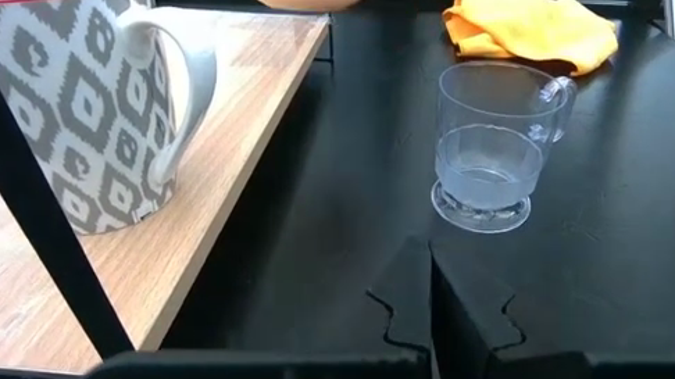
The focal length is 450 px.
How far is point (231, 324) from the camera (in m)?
0.219
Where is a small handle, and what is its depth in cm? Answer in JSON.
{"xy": [175, 20], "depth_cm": 17.0}
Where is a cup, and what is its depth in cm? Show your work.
Position in the image: (504, 103)
Edge pixels: (468, 230), (514, 64)
Size in pixels = √((514 − 468)² + (230 − 64)²) = 172 px
True size ≈ 10.9 cm
Distance = focal length × true size ÷ size in pixels = 450 × 10.9 ÷ 172 = 28.5 cm
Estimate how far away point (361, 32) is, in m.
0.566
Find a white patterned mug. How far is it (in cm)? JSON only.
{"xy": [64, 22], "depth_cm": 14.8}
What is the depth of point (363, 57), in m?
0.499
